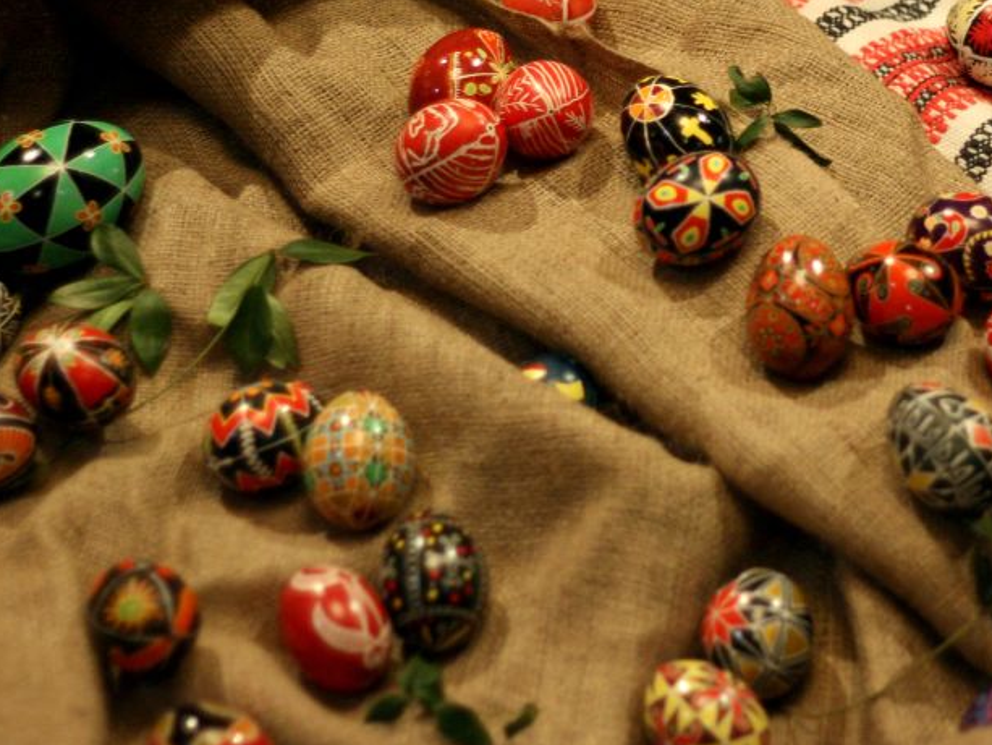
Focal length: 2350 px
Query: Any idea how far the decorated egg at (52,195) is from the egg with sunburst design at (706,726)?
[a] 14 in
[b] 4 in
[c] 2 in
[d] 8 in
Result: a
Query: What's the distance to the decorated egg at (52,195) from the camera position?
[a] 195 in
[b] 114 in
[c] 67 in
[d] 39 in
Result: d
Query: Does the red egg at (335,627) sit beyond the 50 in mark from the camera?
[a] No
[b] Yes
Result: a
